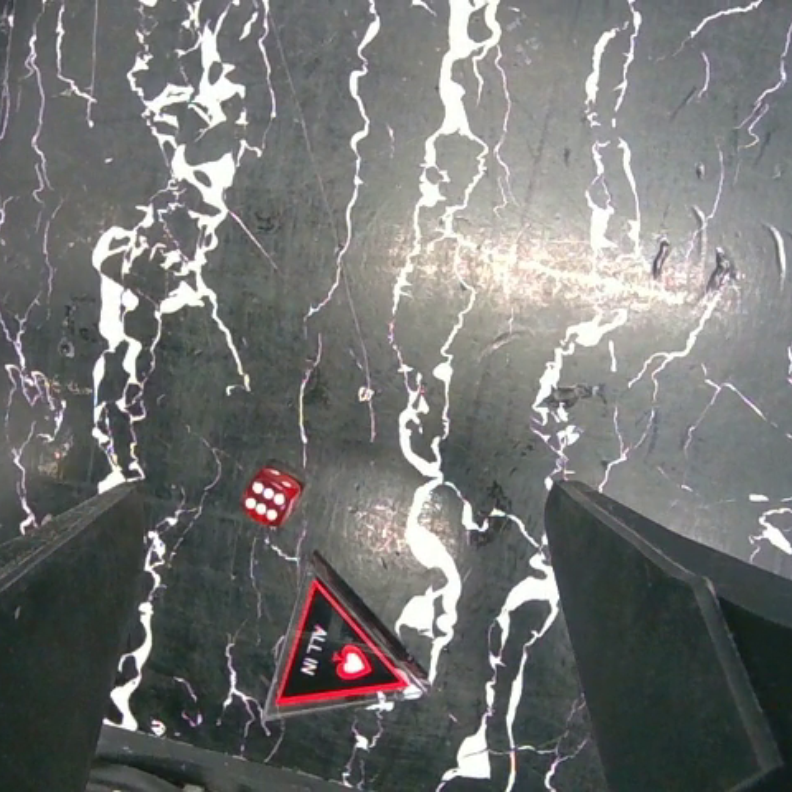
What is the depth gap between the gripper fingertips and the stray triangle seen at column 347, row 667, along the approach direction only?
[a] 4.2 cm [b] 2.0 cm
=> [b] 2.0 cm
How far sideways must you move the gripper to be aligned with the tiny red die seen at column 274, row 490?
[a] right 2.3 cm [b] left 2.3 cm
=> [b] left 2.3 cm
Sideways move to line up with the stray triangle seen at column 347, row 667, please. (Unit: cm)
=> Right 0.5 cm.
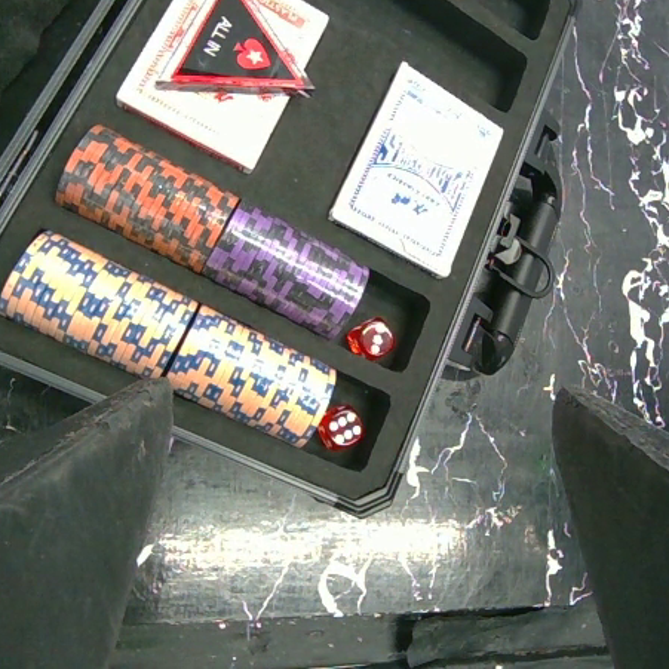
What is the depth gap between the gripper fingertips and the red triangle seen at column 235, row 60, along the approach direction only?
[a] 9.1 cm [b] 19.2 cm
=> [b] 19.2 cm
How far sideways must you move the gripper to be aligned with the die seen at column 340, row 424, in cm?
=> Left 1.1 cm.
Sideways move to line up with the red triangle seen at column 235, row 60, please.
[a] right 5.8 cm [b] left 5.8 cm
=> [b] left 5.8 cm
